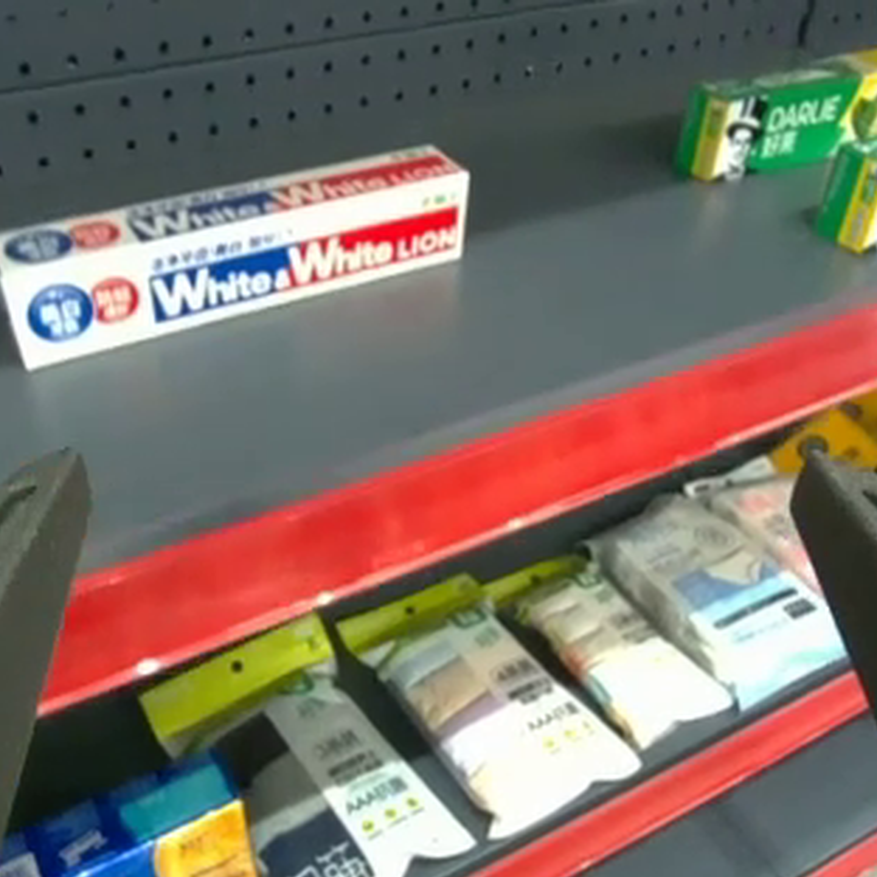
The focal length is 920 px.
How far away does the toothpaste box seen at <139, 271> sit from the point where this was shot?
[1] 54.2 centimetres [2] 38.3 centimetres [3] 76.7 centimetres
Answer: [2] 38.3 centimetres
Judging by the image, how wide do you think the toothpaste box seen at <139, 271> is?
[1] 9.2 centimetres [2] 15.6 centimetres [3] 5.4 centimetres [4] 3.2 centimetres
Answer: [3] 5.4 centimetres
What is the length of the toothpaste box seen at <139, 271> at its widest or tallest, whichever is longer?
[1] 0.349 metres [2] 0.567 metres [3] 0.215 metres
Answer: [3] 0.215 metres
